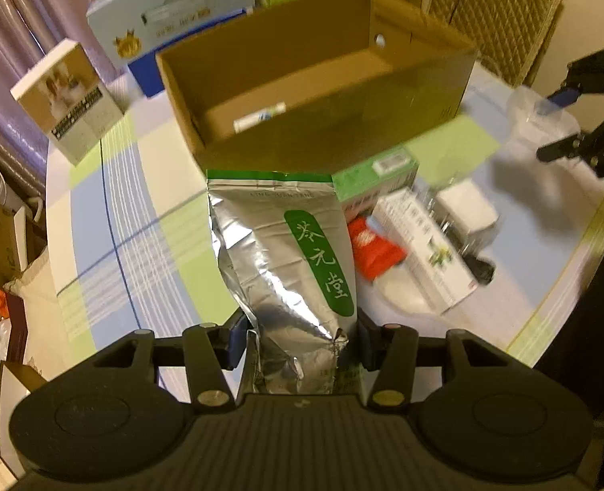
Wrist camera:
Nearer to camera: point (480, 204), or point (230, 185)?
Point (230, 185).
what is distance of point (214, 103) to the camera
40.0 centimeters.
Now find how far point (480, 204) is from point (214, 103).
38.3 centimeters.
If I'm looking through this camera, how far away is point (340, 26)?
37.3 centimeters.
